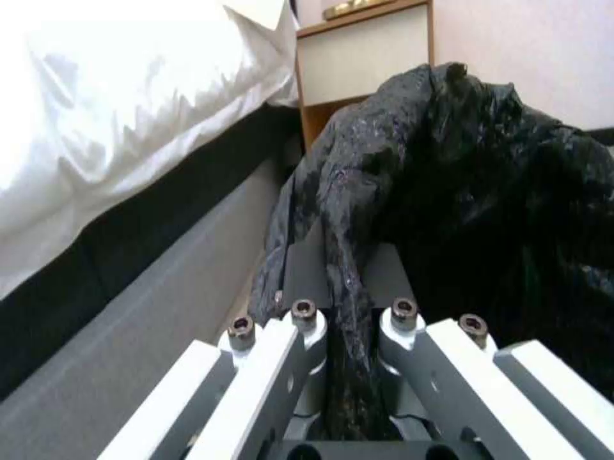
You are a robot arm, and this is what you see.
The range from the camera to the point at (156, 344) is 52.1 centimeters.
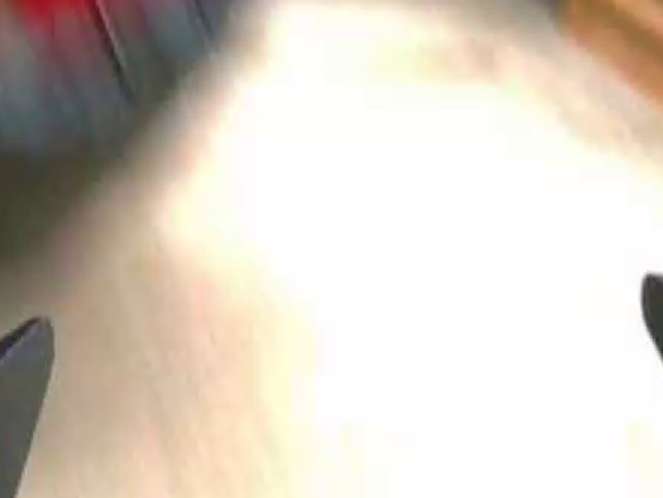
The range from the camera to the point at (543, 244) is 64.7 centimeters.
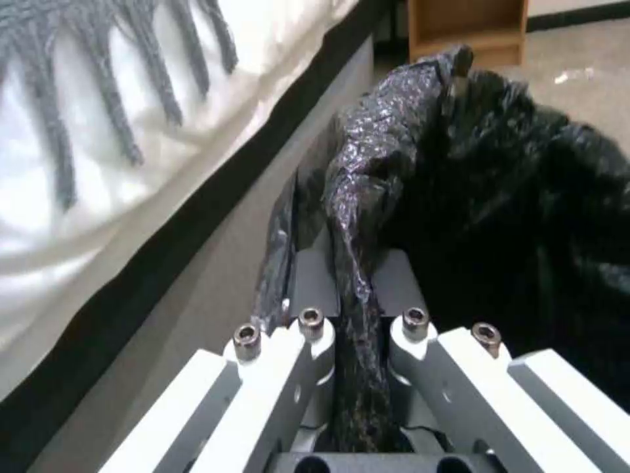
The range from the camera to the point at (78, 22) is 25.4 centimeters.
